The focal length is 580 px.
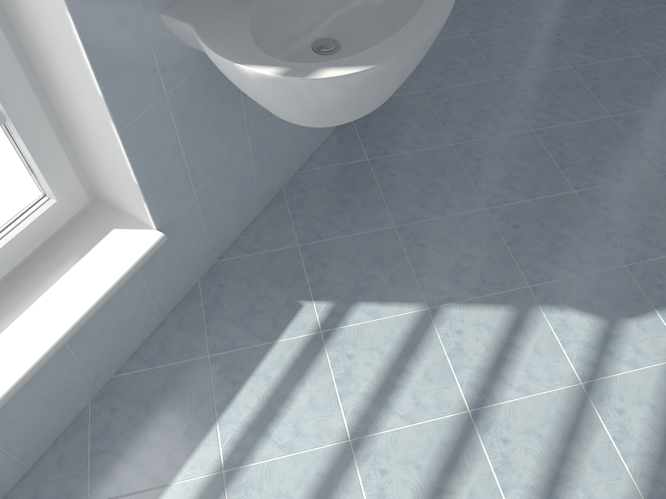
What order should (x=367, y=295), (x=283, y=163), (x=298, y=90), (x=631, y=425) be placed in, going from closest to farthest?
(x=298, y=90)
(x=631, y=425)
(x=367, y=295)
(x=283, y=163)

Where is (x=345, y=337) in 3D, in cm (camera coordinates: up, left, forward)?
(-26, -4, 170)

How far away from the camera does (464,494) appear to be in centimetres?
143

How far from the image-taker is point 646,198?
79.5 inches

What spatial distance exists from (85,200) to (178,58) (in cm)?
47

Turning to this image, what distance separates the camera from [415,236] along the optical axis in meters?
1.92

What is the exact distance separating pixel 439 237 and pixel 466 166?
0.36 meters

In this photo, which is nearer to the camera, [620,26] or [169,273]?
[169,273]

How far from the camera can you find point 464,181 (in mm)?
2076

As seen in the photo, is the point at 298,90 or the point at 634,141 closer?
the point at 298,90

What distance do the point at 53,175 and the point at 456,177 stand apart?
52.1 inches

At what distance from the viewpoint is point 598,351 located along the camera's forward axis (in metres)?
1.66

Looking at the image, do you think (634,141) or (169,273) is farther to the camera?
(634,141)

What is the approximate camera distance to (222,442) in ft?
4.96

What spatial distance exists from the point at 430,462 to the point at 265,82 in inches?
40.0

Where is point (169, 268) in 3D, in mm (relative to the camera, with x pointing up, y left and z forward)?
(-53, 467, 1646)

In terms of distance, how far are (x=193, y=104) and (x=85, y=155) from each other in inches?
11.6

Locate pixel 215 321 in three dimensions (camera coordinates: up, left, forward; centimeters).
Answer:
(-22, 35, 173)

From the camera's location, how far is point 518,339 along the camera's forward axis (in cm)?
169

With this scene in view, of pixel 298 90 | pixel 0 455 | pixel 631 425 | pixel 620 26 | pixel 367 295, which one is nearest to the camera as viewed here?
pixel 298 90

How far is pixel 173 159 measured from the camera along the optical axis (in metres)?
1.46

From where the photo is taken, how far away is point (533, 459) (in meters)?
1.48

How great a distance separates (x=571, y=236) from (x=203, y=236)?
1.20 meters
